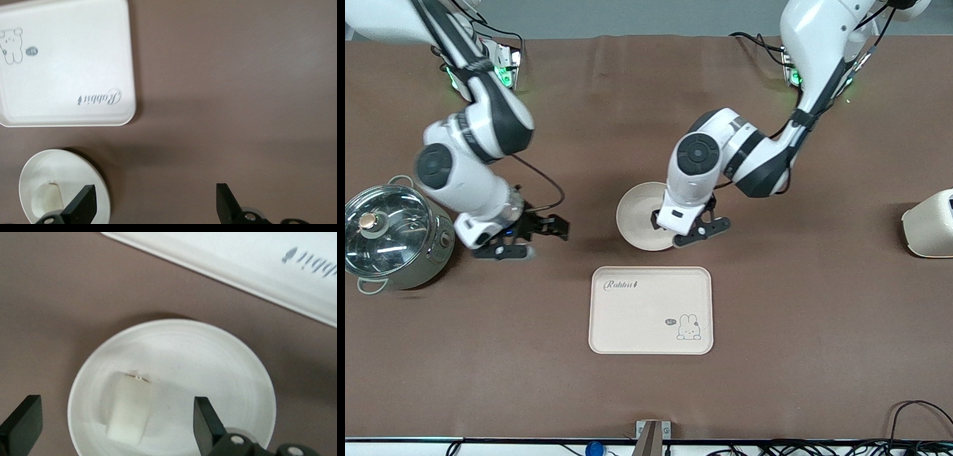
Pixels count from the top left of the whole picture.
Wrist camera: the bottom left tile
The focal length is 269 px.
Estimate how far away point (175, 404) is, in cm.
27.5
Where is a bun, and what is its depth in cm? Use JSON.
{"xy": [130, 416], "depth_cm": 25.0}
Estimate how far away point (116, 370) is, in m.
0.266
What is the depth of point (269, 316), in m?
0.256
